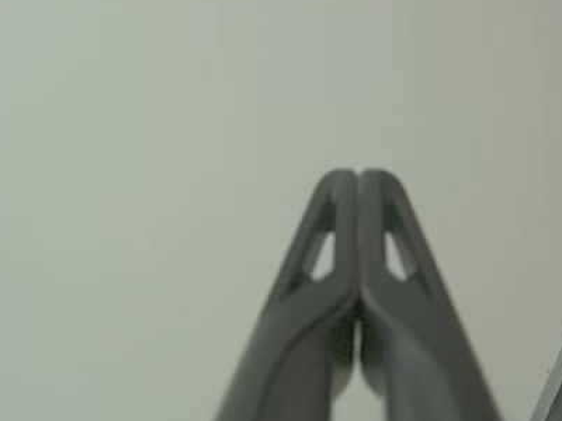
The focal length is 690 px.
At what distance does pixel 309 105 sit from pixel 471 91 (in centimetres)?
16.5

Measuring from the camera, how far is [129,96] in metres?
0.69

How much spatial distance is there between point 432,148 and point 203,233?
0.870ft

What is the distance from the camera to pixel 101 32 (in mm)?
657

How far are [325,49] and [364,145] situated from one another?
0.11 metres

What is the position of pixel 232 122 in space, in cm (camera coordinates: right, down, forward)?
(-4.8, -8.9, 70.0)

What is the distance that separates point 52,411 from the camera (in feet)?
2.99

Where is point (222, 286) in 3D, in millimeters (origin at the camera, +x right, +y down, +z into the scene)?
(-65, 86, 808)

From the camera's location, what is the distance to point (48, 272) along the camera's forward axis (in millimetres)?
802

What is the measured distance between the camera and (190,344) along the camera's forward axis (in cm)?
85.2

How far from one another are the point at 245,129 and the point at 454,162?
22.3 centimetres

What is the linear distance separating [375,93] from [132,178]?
0.878 feet

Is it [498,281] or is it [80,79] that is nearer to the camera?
[80,79]

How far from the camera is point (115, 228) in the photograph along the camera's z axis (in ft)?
2.52

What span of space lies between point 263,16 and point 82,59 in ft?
0.58

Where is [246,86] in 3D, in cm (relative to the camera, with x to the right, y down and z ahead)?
(-3.4, -12.3, 68.0)

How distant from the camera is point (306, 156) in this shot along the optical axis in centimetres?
71.8

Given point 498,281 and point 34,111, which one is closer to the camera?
point 34,111

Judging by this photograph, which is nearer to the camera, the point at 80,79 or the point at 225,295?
the point at 80,79

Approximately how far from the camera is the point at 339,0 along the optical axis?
2.074 ft

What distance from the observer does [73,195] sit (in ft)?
2.46
